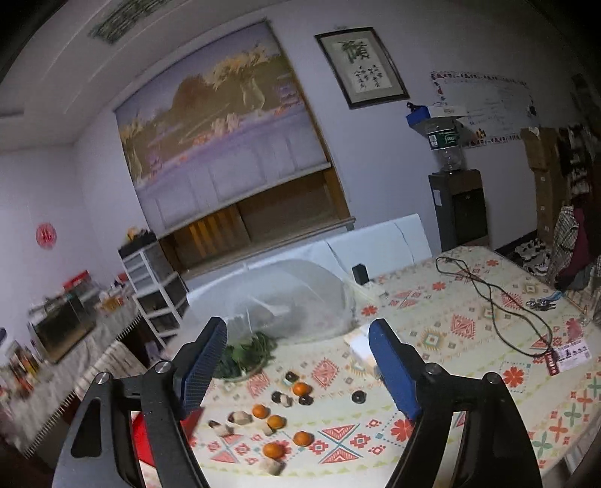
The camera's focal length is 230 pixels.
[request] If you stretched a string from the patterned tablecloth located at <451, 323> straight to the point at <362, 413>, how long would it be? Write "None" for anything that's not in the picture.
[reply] 32.7 centimeters or so.
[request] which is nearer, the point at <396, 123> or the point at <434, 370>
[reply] the point at <434, 370>
